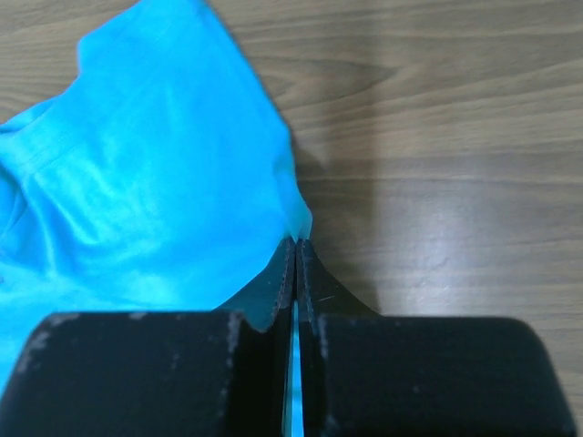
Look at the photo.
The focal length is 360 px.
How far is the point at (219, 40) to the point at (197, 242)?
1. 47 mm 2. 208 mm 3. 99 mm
3
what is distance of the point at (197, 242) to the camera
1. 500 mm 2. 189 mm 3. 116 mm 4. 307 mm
2
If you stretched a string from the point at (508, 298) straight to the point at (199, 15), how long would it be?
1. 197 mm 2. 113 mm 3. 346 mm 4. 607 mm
1
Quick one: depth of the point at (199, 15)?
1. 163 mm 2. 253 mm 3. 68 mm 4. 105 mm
1
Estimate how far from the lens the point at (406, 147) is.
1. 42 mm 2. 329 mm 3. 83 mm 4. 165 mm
4
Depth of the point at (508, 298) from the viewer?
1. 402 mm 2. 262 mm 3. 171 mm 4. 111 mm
3
